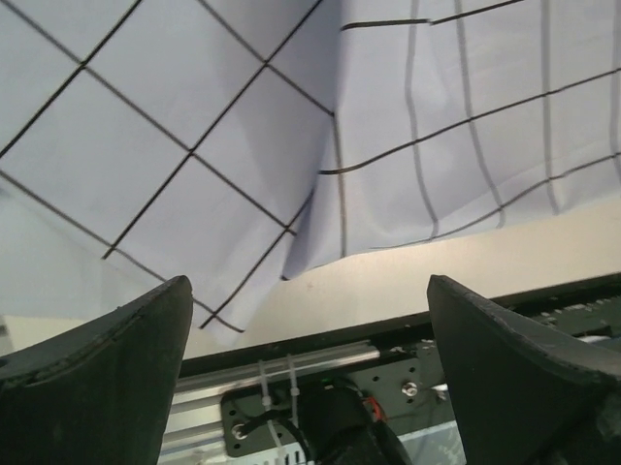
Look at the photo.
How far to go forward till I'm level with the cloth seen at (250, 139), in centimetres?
About 16.6cm

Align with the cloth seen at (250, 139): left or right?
Left

